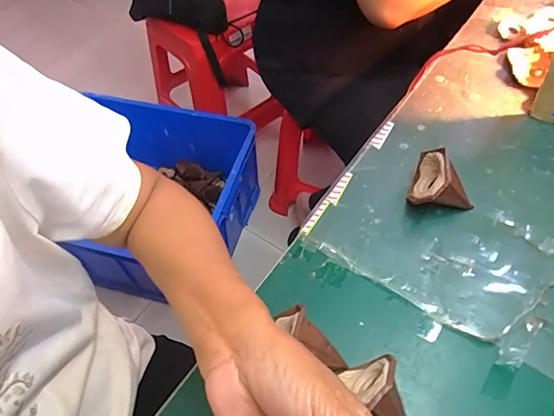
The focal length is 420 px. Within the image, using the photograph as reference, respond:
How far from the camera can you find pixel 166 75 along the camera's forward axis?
58.70 inches

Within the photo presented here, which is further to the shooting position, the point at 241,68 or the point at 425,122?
the point at 241,68

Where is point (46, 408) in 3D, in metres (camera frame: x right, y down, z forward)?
(-0.196, 0.170, 0.357)

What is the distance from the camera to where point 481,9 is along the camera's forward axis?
2.280ft

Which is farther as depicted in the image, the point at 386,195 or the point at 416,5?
the point at 416,5

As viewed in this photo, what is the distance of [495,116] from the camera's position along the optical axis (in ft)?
1.80

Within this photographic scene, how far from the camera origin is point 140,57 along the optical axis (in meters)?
2.26

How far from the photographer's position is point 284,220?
4.474ft

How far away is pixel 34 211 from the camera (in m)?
0.28

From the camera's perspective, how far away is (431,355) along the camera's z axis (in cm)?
37.4

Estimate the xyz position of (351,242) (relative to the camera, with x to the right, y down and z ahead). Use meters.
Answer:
(0.078, 0.036, 0.443)

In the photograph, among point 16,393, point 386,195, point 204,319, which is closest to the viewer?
point 204,319

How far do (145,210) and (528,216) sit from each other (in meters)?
0.39

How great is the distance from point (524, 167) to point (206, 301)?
410 millimetres

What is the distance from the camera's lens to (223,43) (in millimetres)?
1163

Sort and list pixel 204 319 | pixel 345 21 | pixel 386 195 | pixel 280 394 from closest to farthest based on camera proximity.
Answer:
pixel 280 394
pixel 204 319
pixel 386 195
pixel 345 21

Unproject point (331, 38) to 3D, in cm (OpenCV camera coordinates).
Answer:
(10.3, -32.0, 79.7)

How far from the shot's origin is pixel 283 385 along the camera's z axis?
0.21m

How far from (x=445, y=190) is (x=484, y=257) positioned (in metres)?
0.08

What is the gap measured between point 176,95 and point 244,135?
570 millimetres

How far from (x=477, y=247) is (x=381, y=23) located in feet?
1.33

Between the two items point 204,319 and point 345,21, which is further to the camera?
point 345,21

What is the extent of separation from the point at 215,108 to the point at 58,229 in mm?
1000
